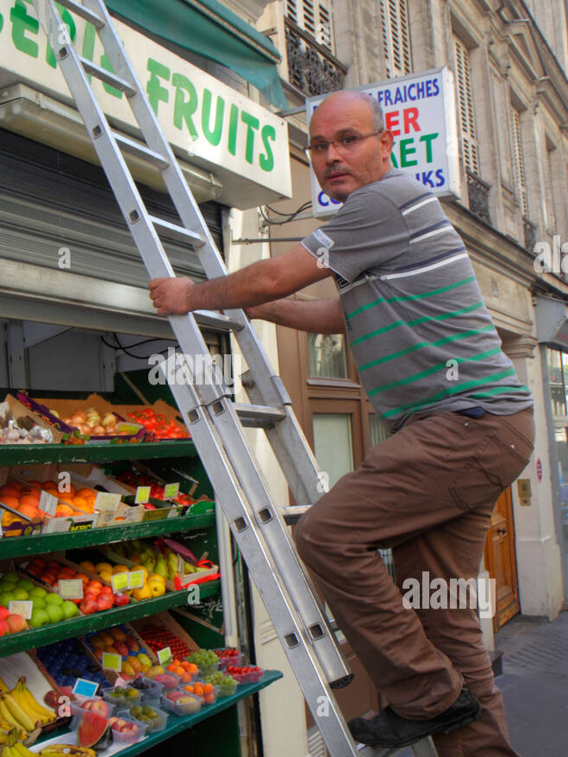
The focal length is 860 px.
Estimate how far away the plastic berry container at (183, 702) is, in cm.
434.0
